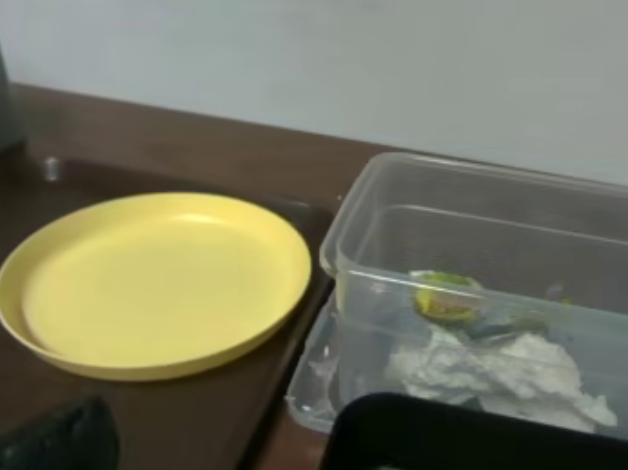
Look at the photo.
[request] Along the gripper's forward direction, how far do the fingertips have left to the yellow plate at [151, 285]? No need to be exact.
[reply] It's 0.26 m.
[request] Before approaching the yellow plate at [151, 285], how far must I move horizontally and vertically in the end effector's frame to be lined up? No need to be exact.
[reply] It's 0.16 m left and 0.12 m down.
